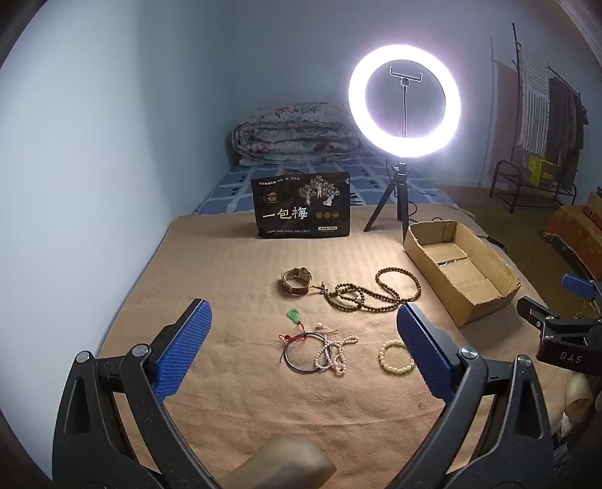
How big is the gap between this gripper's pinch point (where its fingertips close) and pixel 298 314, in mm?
273

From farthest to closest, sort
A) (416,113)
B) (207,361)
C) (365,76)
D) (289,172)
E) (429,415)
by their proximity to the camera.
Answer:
(289,172) > (416,113) > (365,76) > (207,361) > (429,415)

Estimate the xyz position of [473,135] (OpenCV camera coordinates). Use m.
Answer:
(1.569, -0.931, 1.541)

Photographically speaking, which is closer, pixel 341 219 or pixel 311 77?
pixel 341 219

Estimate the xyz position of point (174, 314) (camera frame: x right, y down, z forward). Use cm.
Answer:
(-24.3, 14.8, 37.8)

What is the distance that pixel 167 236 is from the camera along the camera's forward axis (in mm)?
601

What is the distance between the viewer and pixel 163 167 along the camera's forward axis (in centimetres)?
58.9

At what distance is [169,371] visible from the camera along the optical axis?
0.065m

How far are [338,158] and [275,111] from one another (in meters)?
0.435

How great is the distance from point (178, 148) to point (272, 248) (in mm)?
495

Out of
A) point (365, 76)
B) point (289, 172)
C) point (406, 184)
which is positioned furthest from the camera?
point (289, 172)

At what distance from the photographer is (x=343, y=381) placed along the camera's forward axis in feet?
0.900

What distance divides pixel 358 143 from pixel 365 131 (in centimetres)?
82.3

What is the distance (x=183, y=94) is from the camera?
2.124ft

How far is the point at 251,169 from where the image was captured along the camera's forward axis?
3.861 feet

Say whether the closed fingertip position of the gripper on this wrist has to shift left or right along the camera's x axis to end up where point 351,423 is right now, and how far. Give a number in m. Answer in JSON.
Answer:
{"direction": "right", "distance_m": 0.063}

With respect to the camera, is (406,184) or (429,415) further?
(406,184)

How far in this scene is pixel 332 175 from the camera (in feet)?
1.737

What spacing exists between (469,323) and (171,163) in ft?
2.902

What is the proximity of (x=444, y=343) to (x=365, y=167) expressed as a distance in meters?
1.161

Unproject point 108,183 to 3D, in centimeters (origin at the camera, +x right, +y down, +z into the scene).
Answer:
(-42.5, -11.8, 36.6)

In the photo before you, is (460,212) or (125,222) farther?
(460,212)

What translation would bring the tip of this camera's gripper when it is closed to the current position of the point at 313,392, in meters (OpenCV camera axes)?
(0.017, 0.178, 0.134)

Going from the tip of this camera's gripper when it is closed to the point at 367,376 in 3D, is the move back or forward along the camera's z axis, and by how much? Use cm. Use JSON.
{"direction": "forward", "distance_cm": 14.7}

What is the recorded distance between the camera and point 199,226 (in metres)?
0.646

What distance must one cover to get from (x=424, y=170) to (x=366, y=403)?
2008 mm

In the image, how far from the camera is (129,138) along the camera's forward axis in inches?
16.51
